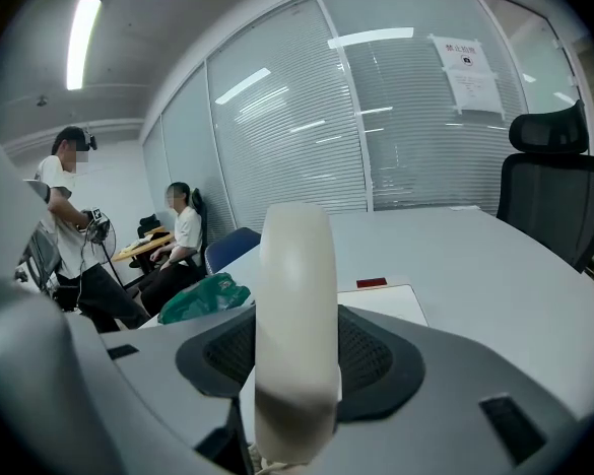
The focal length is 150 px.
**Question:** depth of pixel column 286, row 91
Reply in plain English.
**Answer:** Pixel column 286, row 91 sits 71.5 cm from the camera.

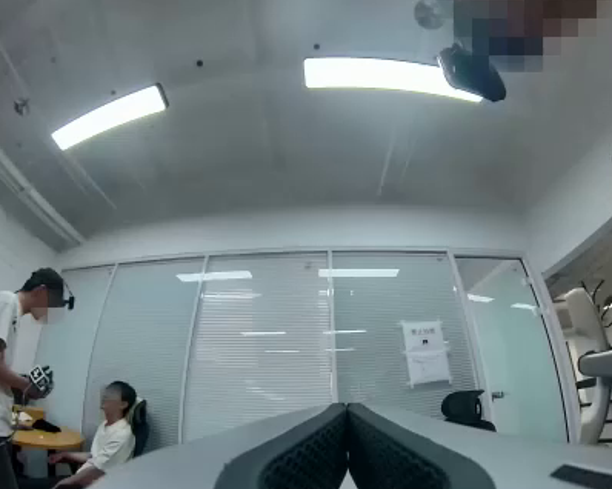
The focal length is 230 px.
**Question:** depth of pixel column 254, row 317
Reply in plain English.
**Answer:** Pixel column 254, row 317 sits 168.9 cm from the camera.

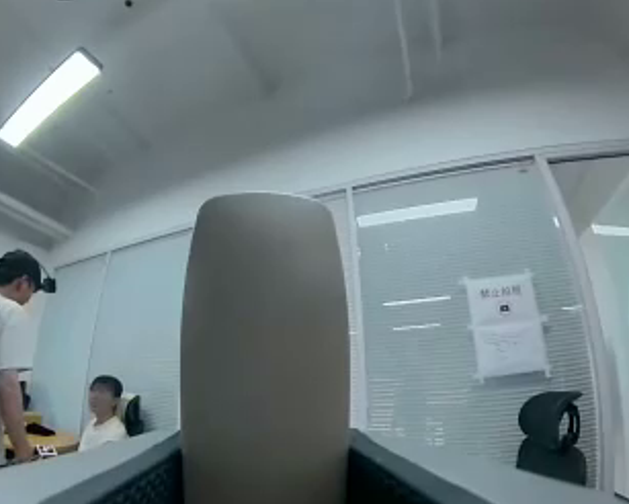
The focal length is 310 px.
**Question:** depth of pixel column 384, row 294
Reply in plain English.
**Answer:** Pixel column 384, row 294 sits 154.7 cm from the camera.

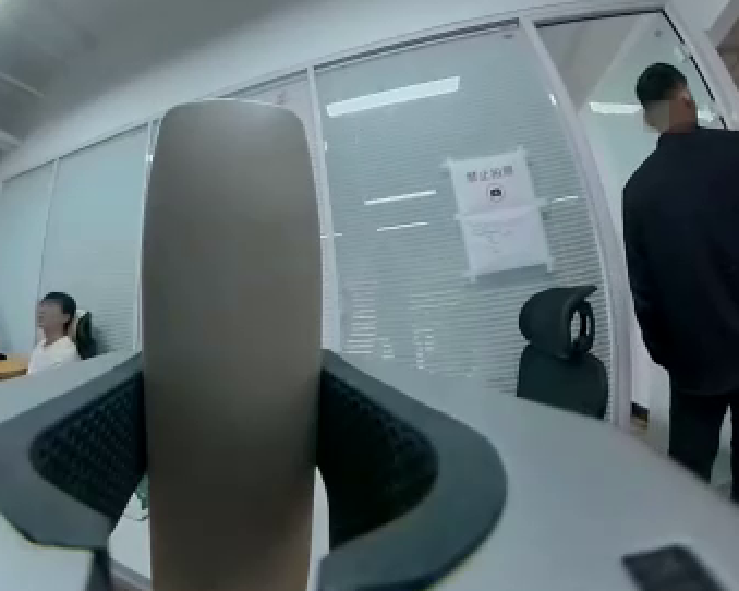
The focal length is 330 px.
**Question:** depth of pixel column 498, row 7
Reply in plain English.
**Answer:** Pixel column 498, row 7 sits 130.9 cm from the camera.

